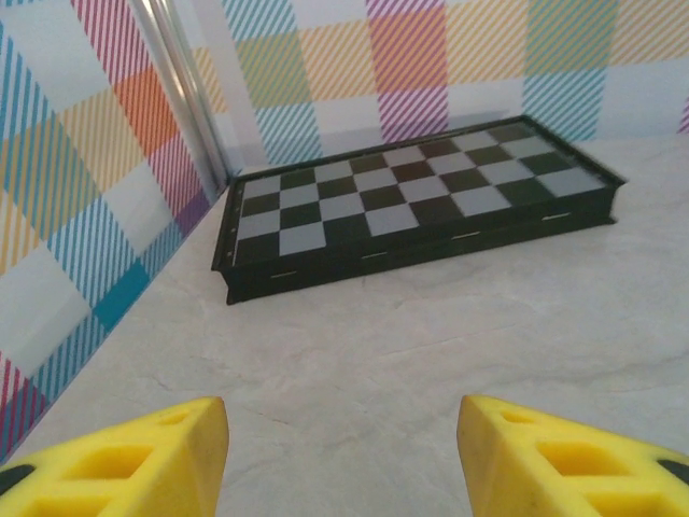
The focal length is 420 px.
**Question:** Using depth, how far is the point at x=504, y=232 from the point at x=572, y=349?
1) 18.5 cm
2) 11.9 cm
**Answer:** 2)

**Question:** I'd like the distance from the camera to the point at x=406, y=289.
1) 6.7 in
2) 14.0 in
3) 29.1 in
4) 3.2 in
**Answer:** 2)

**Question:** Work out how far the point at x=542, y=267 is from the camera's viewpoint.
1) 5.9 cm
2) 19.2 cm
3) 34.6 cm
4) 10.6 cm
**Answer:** 3)

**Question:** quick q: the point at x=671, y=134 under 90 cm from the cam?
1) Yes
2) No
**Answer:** 1)

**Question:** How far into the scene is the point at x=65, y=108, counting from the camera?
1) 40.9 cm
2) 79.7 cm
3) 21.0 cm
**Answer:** 1)

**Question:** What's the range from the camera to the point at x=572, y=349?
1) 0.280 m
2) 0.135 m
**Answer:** 1)

